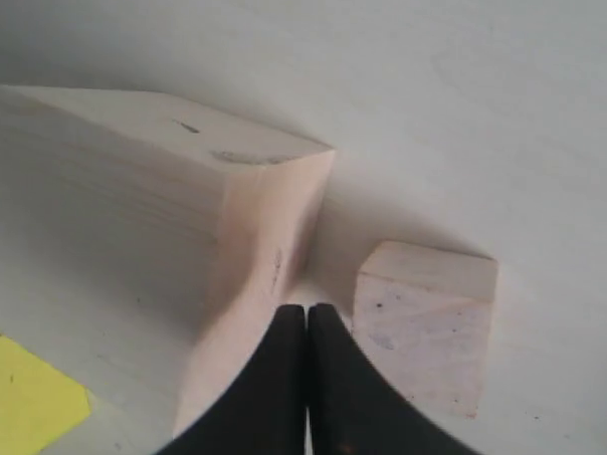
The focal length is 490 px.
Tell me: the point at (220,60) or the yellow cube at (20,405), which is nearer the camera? point at (220,60)
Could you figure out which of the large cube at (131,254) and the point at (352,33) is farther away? point at (352,33)
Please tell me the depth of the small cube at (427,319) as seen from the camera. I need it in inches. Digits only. 5.6
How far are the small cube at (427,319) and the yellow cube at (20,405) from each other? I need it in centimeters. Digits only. 20.7
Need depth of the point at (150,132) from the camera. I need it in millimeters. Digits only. 138
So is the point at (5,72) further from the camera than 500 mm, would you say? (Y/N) N
